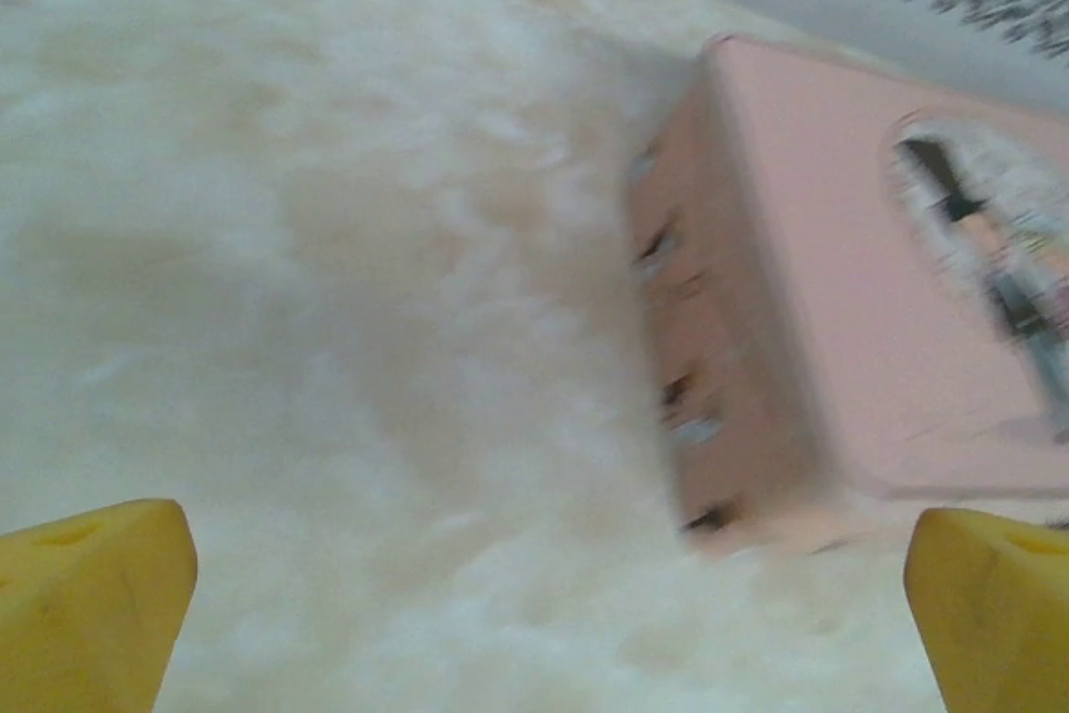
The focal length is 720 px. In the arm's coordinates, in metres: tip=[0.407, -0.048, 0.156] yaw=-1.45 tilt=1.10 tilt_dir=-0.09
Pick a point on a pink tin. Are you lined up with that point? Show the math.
Pink tin: pixel (885, 329)
Where the gripper would land if lowered vertically: (362, 664)
Gap right in the image ≈ 0.130 m
Gap up in the image ≈ 0.087 m
Image right, in the arm's axes = (cos(yaw), sin(yaw)) = (cos(-1.45), sin(-1.45)) = (0.121, -0.993)
Image up, in the arm's axes = (-sin(yaw), cos(yaw)) = (0.993, 0.121)
Move = gap right * image right + gap up * image up = 0.130 * (0.121, -0.993) + 0.087 * (0.993, 0.121) = (0.102, -0.119) m
Goal = tip + move = (0.407, -0.048) + (0.102, -0.119) = (0.509, -0.167) m
Length of the move = sqrt(0.102^2 + (-0.119)^2) = 0.157 m
Lined up (within 0.02 m)? 0.157 >= 0.02, so no
